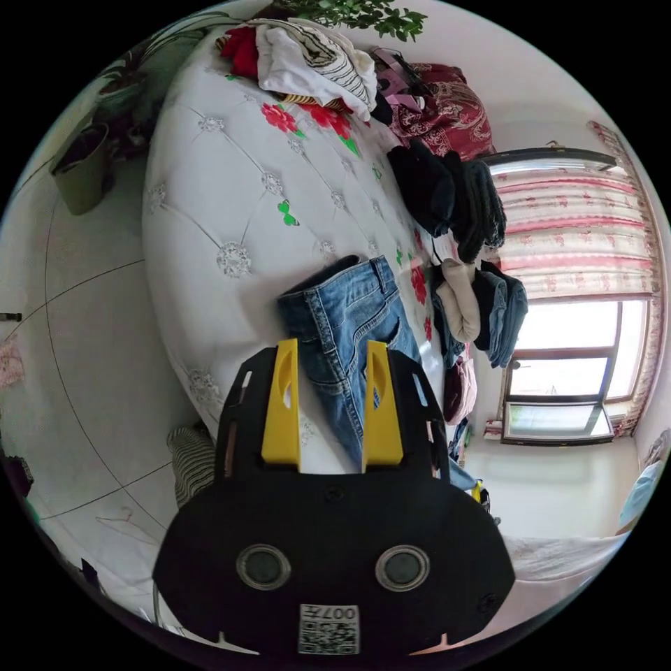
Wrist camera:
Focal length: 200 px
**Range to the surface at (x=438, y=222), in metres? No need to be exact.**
0.55

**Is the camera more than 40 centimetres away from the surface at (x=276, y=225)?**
Nope

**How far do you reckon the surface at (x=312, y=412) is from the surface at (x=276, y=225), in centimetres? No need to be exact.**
21

